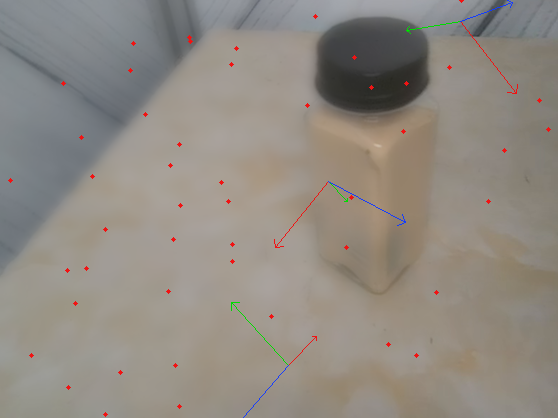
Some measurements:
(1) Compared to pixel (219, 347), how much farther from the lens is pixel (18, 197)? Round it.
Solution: 12 centimeters
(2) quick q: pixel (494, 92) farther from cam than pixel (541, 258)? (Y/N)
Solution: Y
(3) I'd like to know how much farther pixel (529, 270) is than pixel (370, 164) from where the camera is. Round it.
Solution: 5 centimeters
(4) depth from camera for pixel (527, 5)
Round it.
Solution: 37 centimeters
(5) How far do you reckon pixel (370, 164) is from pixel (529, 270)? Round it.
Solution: 11 centimeters
